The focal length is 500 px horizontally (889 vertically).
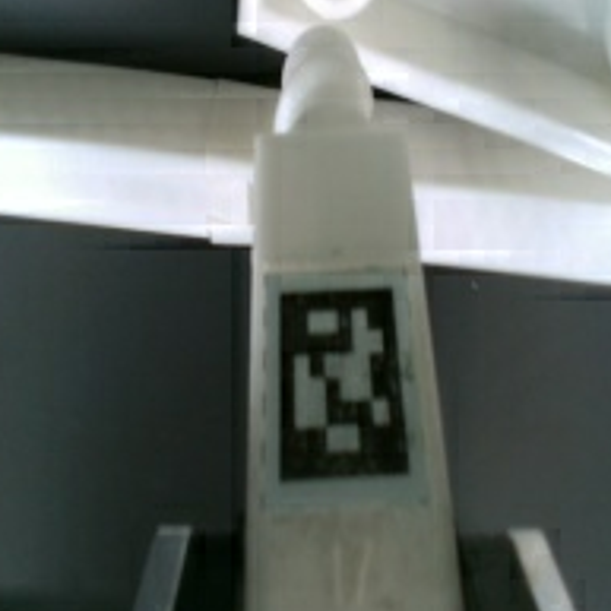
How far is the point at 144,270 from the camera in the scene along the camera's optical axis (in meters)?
0.235

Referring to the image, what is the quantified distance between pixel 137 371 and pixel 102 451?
0.049 metres

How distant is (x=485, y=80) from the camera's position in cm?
16.7

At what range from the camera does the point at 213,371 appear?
0.260 meters

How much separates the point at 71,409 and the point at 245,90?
15.6 centimetres

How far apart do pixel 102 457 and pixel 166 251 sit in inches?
4.10

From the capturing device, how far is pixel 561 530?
30.6cm

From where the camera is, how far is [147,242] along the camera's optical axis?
0.228 metres

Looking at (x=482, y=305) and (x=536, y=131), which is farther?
(x=482, y=305)

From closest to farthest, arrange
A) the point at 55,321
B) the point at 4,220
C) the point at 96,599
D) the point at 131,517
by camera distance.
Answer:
the point at 4,220, the point at 55,321, the point at 131,517, the point at 96,599

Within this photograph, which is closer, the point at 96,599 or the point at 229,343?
the point at 229,343

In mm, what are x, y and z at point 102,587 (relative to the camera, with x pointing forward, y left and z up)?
(351, 140, -110)

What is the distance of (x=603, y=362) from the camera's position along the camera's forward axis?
9.76 inches

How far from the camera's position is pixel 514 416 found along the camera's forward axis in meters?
0.266

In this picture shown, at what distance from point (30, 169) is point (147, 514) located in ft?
0.561

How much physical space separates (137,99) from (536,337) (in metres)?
0.190

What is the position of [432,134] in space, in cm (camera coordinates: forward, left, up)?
(18.7, -4.8, 3.6)

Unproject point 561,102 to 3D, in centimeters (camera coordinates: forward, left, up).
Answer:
(16.8, -8.6, 3.8)

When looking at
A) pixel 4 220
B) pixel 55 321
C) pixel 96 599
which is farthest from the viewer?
pixel 96 599

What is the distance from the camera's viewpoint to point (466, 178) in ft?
0.580

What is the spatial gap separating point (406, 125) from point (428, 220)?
0.078 feet

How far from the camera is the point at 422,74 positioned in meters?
0.160
